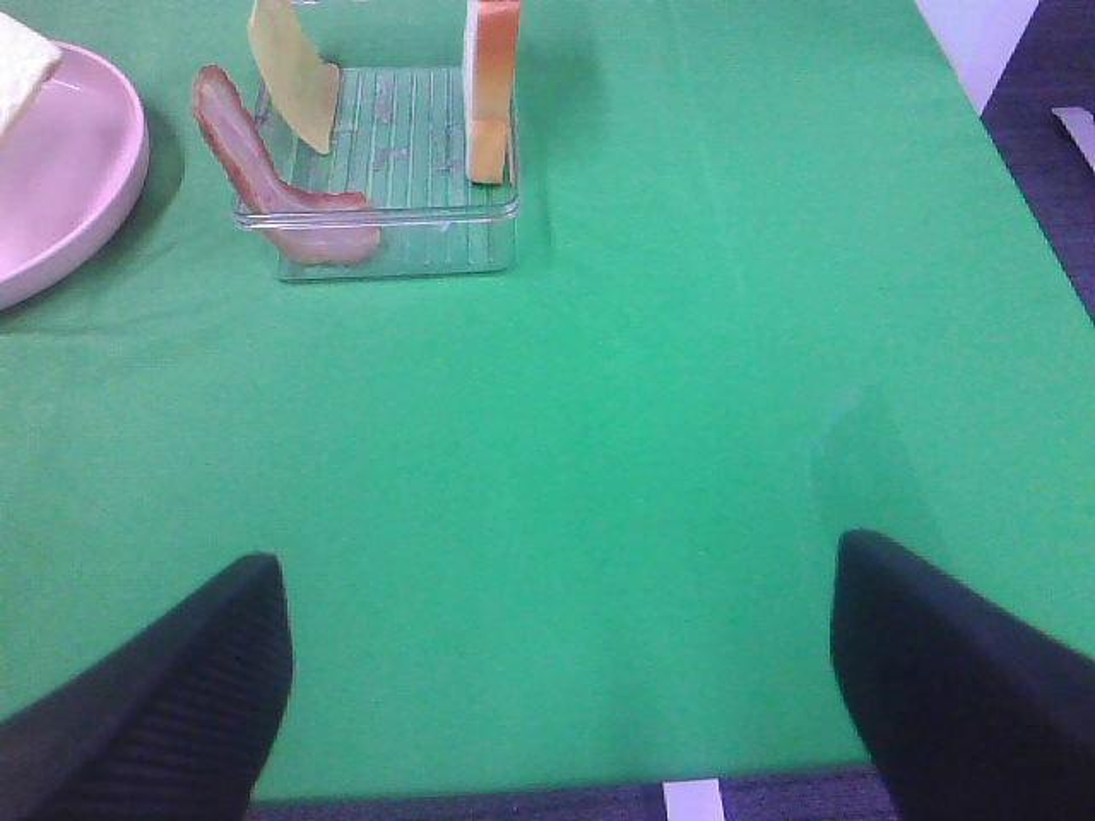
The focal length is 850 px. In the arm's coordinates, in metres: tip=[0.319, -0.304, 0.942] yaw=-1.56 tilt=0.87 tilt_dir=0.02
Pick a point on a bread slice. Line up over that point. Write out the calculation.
Bread slice: pixel (491, 26)
Where the gripper would land: (538, 755)
Error right in the image: about -0.021 m
Error up in the image: about 0.295 m
Image right, in the arm's axes = (cos(yaw), sin(yaw)) = (cos(-1.56), sin(-1.56)) = (0.011, -1.000)
Image up, in the arm's axes = (-sin(yaw), cos(yaw)) = (1.000, 0.011)
Move = error right * image right + error up * image up = -0.021 * (0.011, -1.000) + 0.295 * (1.000, 0.011) = (0.295, 0.024) m
Goal = tip + move = (0.319, -0.304) + (0.295, 0.024) = (0.614, -0.280) m
Distance to move = sqrt(0.295^2 + 0.024^2) = 0.296 m
Already lined up (within 0.02 m)? 0.296 >= 0.02, so no
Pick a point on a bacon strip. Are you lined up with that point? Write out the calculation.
Bacon strip: pixel (226, 124)
Where the gripper would land: (538, 755)
Error right in the image: about -0.140 m
Error up in the image: about 0.259 m
Image right, in the arm's axes = (cos(yaw), sin(yaw)) = (cos(-1.56), sin(-1.56)) = (0.011, -1.000)
Image up, in the arm's axes = (-sin(yaw), cos(yaw)) = (1.000, 0.011)
Move = error right * image right + error up * image up = -0.140 * (0.011, -1.000) + 0.259 * (1.000, 0.011) = (0.257, 0.143) m
Goal = tip + move = (0.319, -0.304) + (0.257, 0.143) = (0.576, -0.161) m
Distance to move = sqrt(0.257^2 + 0.143^2) = 0.294 m
Lined up (within 0.02 m)? 0.294 >= 0.02, so no
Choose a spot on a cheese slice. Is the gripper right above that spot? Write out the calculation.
Cheese slice: pixel (301, 84)
Where the gripper would land: (538, 755)
Error right in the image: about -0.131 m
Error up in the image: about 0.344 m
Image right, in the arm's axes = (cos(yaw), sin(yaw)) = (cos(-1.56), sin(-1.56)) = (0.011, -1.000)
Image up, in the arm's axes = (-sin(yaw), cos(yaw)) = (1.000, 0.011)
Move = error right * image right + error up * image up = -0.131 * (0.011, -1.000) + 0.344 * (1.000, 0.011) = (0.343, 0.135) m
Goal = tip + move = (0.319, -0.304) + (0.343, 0.135) = (0.662, -0.169) m
Distance to move = sqrt(0.343^2 + 0.135^2) = 0.369 m
Lined up (within 0.02 m)? 0.369 >= 0.02, so no
